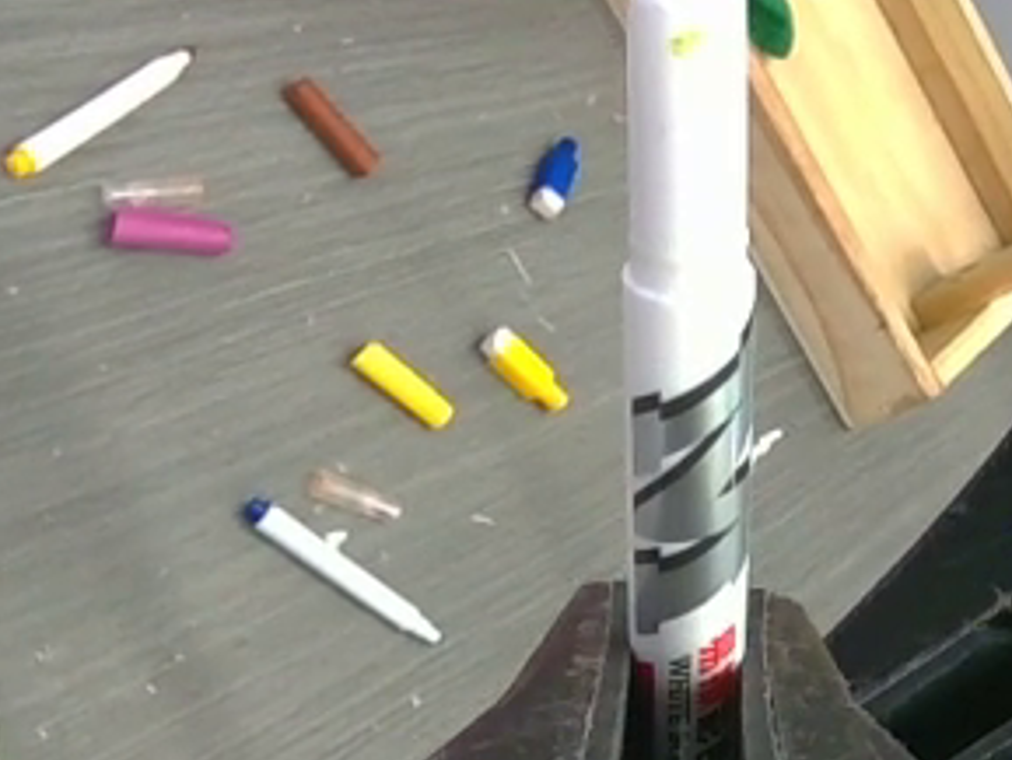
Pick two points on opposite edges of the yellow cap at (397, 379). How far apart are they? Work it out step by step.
Real size: about 4.0 cm
Opposite edges: (362, 351), (446, 419)
Apparent size = sqrt((446 - 362)^2 + (419 - 351)^2) = 108 px
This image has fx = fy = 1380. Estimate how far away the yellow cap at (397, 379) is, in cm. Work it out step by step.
Distance = focal length * real size / apparent size = 1380 * 4.0 / 108 = 51.1 cm
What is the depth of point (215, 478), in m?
0.46
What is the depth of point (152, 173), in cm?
46.8
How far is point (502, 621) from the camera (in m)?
0.52
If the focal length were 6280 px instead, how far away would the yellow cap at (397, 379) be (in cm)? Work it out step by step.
Distance = focal length * real size / apparent size = 6280 * 4.0 / 108 = 232.6 cm
